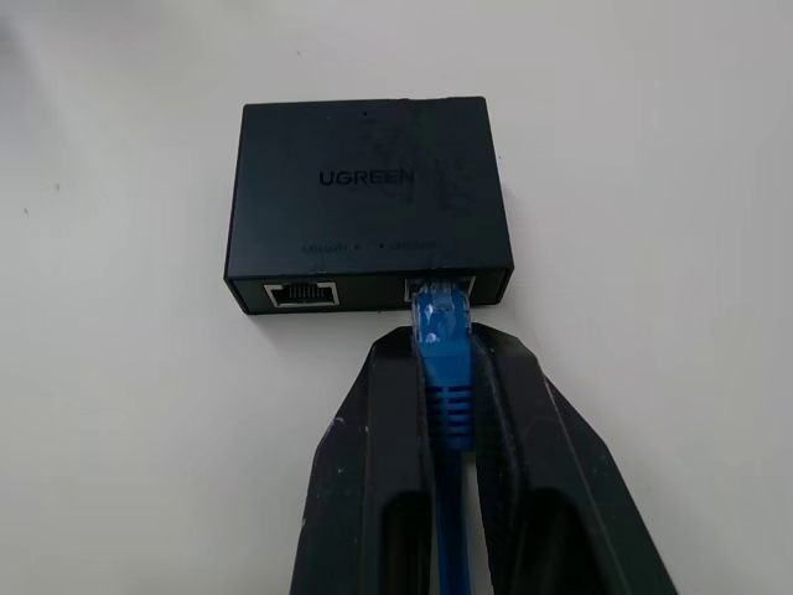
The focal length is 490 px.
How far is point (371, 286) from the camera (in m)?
0.102
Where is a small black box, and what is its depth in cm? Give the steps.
Position in the image: (364, 198)
Opposite edges: (232, 209), (502, 200)
Size in pixels = √((502 - 232)² + (209 - 200)²) = 270 px
Actual size ≈ 5.7 cm
Distance from the camera = focal length · actual size / size in pixels = 490 · 5.7 / 270 = 10.3 cm
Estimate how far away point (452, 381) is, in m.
0.085
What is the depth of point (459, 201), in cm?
10.3
